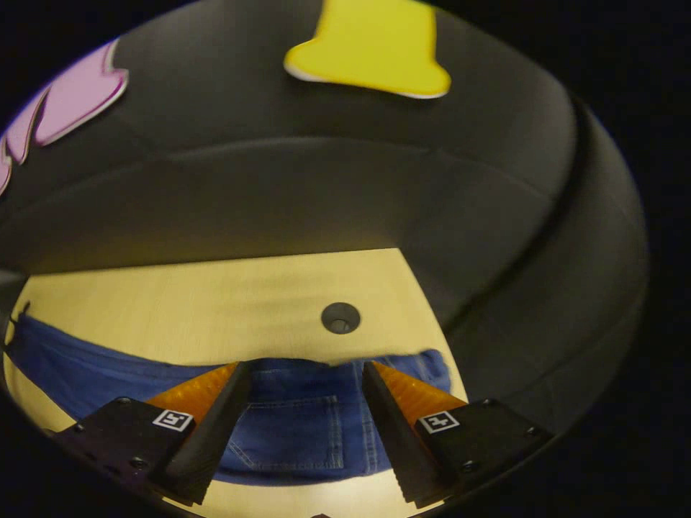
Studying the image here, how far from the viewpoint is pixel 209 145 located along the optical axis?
17.8cm

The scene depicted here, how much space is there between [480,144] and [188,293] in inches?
18.82

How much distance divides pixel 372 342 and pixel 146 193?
34.1 cm

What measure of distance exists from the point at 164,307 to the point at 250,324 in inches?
5.33

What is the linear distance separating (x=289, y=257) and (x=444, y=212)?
26.5cm

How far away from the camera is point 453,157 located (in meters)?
0.268

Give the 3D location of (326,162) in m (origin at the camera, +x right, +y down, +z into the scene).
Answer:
(-0.018, -0.124, 0.241)

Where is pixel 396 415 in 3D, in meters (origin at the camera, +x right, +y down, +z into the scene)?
(0.027, 0.079, 0.080)

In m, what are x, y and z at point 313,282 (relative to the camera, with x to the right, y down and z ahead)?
(-0.044, 0.037, 0.317)

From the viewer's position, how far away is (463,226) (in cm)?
35.7

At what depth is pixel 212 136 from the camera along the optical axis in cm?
17.0

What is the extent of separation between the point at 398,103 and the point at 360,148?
0.256 feet

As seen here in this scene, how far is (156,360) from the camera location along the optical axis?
0.179m

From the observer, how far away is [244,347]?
0.738 ft

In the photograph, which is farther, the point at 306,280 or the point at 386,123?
the point at 306,280

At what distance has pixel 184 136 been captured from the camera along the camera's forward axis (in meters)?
0.156

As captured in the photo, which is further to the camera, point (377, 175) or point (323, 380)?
point (377, 175)

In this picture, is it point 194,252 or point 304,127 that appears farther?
point 194,252

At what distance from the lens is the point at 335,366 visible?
0.216 m

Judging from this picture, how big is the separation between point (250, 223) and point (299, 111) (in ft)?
0.575

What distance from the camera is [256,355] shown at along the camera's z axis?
0.221m
